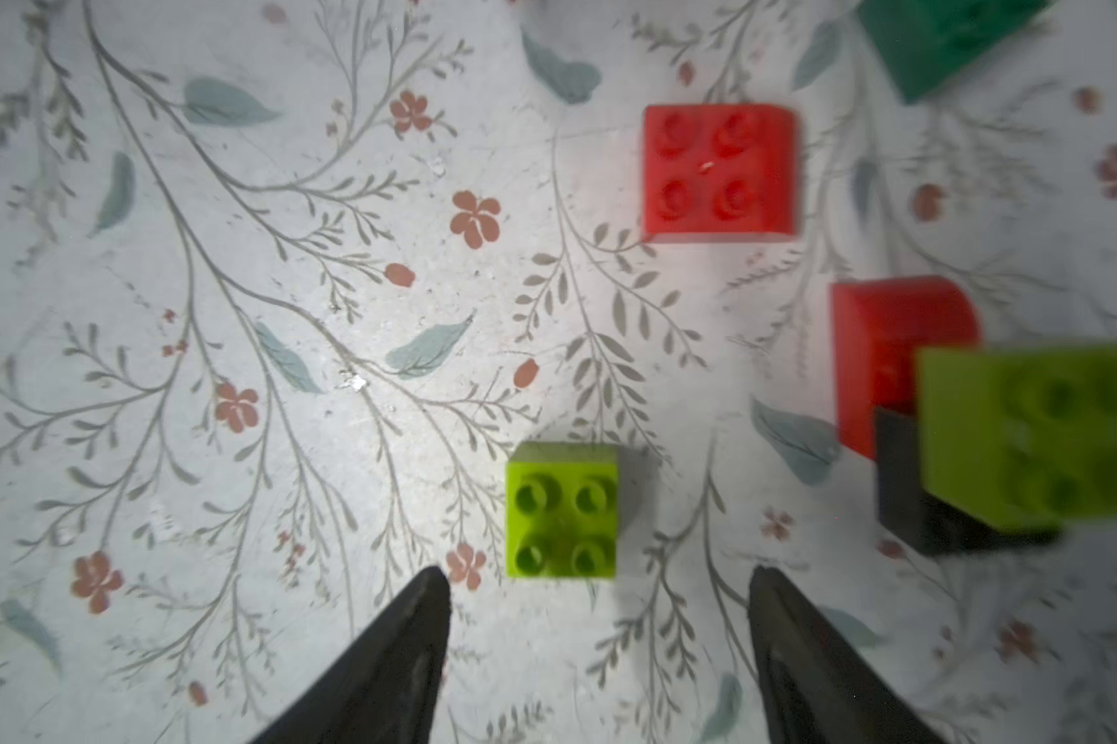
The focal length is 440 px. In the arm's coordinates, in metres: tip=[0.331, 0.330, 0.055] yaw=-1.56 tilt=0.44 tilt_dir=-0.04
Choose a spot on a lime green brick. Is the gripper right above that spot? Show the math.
Lime green brick: pixel (560, 478)
Where the gripper would land: (605, 535)
Gap right in the image ~ -0.013 m
Gap up in the image ~ 0.015 m
Image right, in the arm's axes = (cos(yaw), sin(yaw)) = (cos(-1.56), sin(-1.56)) = (0.011, -1.000)
Image up, in the arm's axes = (-sin(yaw), cos(yaw)) = (1.000, 0.011)
Move = gap right * image right + gap up * image up = -0.013 * (0.011, -1.000) + 0.015 * (1.000, 0.011) = (0.015, 0.013) m
Target = tip + move = (0.331, 0.330) + (0.015, 0.013) = (0.346, 0.343) m
Length of the move = sqrt(0.015**2 + 0.013**2) = 0.01985 m
Lined up (within 0.02 m)? 0.01985 < 0.02, so yes
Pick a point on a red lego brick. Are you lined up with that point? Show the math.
Red lego brick: pixel (717, 151)
Where the gripper would land: (605, 535)
Gap right in the image ~ 0.029 m
Gap up in the image ~ 0.099 m
Image right, in the arm's axes = (cos(yaw), sin(yaw)) = (cos(-1.56), sin(-1.56)) = (0.011, -1.000)
Image up, in the arm's axes = (-sin(yaw), cos(yaw)) = (1.000, 0.011)
Move = gap right * image right + gap up * image up = 0.029 * (0.011, -1.000) + 0.099 * (1.000, 0.011) = (0.099, -0.028) m
Target = tip + move = (0.331, 0.330) + (0.099, -0.028) = (0.430, 0.302) m
Length of the move = sqrt(0.099**2 + (-0.028)**2) = 0.103 m
Lined up (within 0.02 m)? 0.103 >= 0.02, so no
